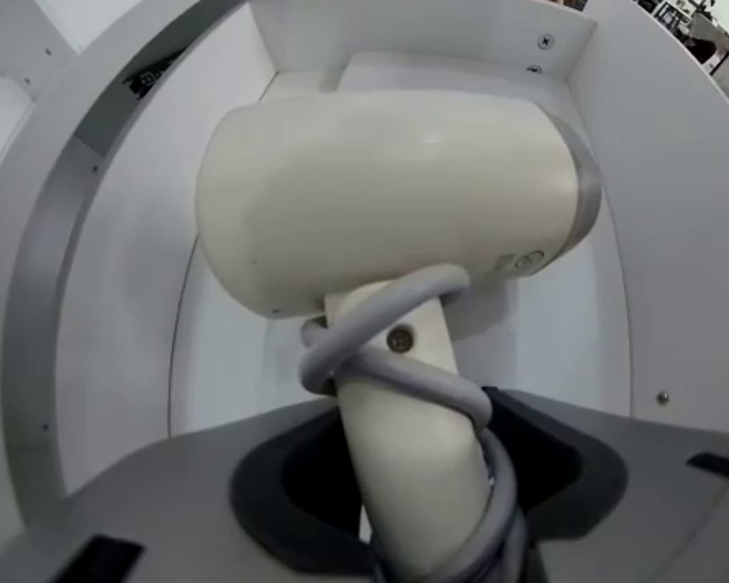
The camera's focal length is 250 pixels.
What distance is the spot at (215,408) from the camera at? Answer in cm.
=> It's 14.0 cm away.
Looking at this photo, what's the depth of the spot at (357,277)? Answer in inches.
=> About 2.8 in.
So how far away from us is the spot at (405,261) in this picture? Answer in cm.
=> About 6.9 cm from the camera.
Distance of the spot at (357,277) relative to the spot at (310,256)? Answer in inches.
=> They're about 0.6 in apart.
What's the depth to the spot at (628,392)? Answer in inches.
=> Somewhere near 3.6 in.
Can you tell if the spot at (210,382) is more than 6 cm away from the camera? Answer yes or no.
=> Yes
